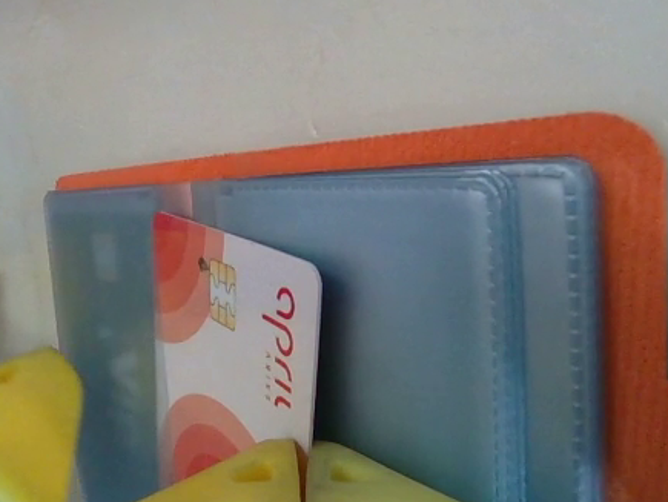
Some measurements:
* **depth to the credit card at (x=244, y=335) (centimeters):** 10.1
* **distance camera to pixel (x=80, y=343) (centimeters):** 15.6
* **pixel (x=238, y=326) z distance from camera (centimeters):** 10.2
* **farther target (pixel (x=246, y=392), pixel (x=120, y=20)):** pixel (x=120, y=20)
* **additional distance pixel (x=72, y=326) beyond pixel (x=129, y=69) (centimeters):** 2.6
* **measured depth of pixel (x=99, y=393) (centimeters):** 15.2
